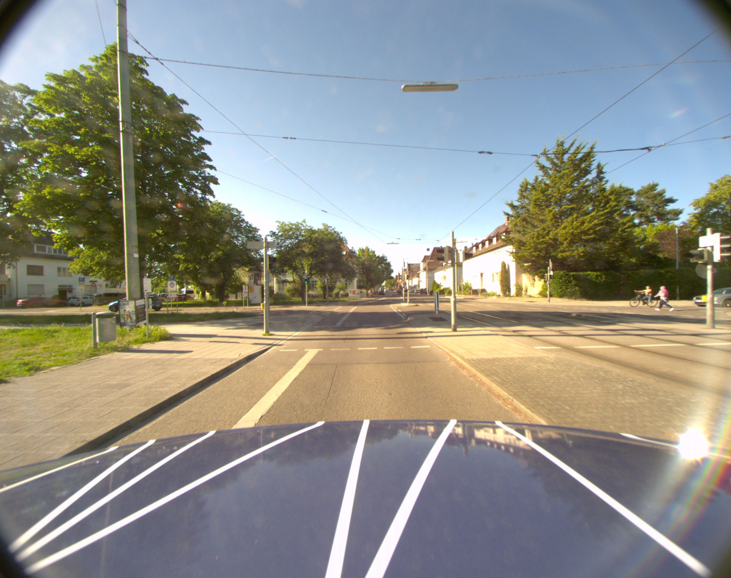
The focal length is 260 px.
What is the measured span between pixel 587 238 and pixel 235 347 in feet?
114

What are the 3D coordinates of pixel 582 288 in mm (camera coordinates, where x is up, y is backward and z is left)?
(334, -25528, -21472)

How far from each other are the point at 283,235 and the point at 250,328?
19.5 meters

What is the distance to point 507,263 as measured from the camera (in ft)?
115

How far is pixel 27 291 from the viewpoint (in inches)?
1419

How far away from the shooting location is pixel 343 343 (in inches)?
322

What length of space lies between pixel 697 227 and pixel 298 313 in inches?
1772

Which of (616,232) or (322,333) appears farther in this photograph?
(616,232)

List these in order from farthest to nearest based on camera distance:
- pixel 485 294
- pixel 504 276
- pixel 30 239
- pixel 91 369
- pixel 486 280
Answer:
pixel 486 280 > pixel 485 294 > pixel 504 276 > pixel 30 239 > pixel 91 369

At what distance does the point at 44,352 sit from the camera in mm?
6938

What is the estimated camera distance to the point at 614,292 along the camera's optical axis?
82.6 feet

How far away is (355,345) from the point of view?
7877 mm

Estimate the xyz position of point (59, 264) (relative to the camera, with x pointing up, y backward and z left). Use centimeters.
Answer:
(416, -3949, 4733)

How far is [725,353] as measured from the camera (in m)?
5.90

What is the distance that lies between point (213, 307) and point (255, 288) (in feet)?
15.1

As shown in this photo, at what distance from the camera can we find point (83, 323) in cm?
1279

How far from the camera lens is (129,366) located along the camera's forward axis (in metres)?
5.66

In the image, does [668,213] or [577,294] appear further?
[668,213]

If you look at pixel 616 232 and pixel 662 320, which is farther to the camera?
pixel 616 232

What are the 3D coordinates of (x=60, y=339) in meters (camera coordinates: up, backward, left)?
(-1.59, -8.48, 10.12)

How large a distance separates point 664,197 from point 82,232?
68.6m

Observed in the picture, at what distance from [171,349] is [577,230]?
104 ft

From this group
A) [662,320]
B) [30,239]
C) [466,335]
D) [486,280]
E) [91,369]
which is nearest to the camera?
[91,369]
